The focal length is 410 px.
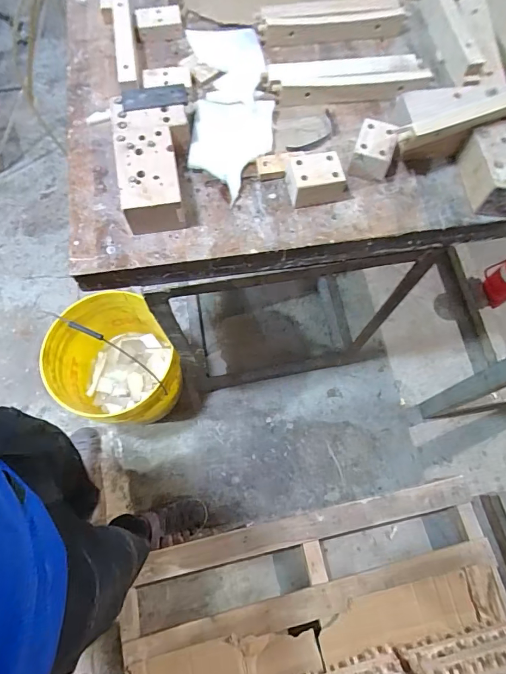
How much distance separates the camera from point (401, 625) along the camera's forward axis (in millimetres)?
1020

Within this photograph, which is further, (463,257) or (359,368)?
(463,257)

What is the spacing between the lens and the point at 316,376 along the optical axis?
1348mm

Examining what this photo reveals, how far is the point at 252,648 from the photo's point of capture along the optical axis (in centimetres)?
102.8

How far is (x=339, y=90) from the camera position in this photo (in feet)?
2.189

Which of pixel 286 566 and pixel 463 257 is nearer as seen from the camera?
pixel 286 566

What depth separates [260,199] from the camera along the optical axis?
2.031 feet

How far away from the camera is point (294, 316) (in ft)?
4.648

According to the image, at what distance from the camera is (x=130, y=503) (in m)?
1.219

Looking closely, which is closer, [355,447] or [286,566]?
[286,566]

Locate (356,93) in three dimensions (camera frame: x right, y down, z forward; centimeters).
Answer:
(17.2, -40.4, 67.5)

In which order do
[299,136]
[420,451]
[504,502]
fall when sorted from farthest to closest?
[420,451], [504,502], [299,136]

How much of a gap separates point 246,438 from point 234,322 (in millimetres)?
388

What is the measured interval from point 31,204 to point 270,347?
42.50 inches

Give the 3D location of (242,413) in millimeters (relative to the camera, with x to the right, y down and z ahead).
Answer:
(-32, 246, 1308)

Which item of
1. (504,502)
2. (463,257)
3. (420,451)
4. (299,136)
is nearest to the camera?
(299,136)

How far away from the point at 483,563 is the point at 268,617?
580 mm

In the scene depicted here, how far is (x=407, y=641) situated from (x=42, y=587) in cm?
98.8

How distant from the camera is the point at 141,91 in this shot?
0.597m

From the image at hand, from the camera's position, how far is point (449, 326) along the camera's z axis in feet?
4.657

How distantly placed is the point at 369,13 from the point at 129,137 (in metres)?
0.511

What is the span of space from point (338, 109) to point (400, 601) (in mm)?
1145

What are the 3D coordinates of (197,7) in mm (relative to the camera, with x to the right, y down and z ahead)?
(-101, -600, 740)
